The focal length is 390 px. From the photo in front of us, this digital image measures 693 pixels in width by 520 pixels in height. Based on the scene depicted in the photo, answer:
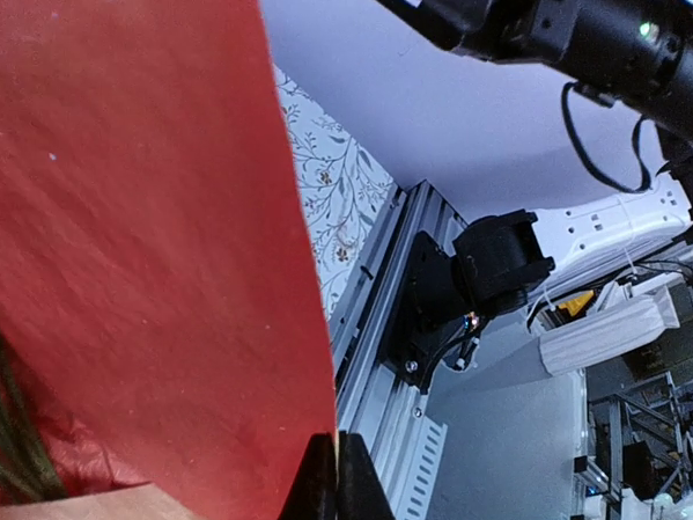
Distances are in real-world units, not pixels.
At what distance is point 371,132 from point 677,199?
40.9cm

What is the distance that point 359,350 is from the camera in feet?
1.162

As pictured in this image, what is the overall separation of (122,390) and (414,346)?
303 millimetres

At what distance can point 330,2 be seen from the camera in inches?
17.12

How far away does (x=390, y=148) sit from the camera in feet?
1.839

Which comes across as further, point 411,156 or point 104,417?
point 411,156

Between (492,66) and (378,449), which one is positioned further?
(492,66)

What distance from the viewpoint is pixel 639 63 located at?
10.5 cm

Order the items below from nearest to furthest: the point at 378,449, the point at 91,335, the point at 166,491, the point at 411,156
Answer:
the point at 91,335
the point at 166,491
the point at 378,449
the point at 411,156

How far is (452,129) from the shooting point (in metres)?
0.516

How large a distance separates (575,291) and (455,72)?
39.7cm

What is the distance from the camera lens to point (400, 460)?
32.2 cm

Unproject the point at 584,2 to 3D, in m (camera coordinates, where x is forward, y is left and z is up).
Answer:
(0.099, -0.083, 0.087)

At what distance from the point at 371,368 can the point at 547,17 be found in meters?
0.315

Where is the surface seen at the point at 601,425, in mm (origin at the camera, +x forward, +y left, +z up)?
(2581, -2086, -1361)

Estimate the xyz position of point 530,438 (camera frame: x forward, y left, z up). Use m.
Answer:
(0.483, -0.263, -0.254)

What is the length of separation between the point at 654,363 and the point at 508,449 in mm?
3662

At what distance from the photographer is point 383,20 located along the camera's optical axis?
43.5cm

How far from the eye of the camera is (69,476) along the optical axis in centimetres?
16.0

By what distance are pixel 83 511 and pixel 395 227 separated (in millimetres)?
418

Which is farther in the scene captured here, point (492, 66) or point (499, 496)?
point (492, 66)

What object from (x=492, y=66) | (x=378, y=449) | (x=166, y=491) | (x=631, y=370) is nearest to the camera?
(x=166, y=491)

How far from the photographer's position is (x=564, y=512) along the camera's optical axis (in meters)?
0.472
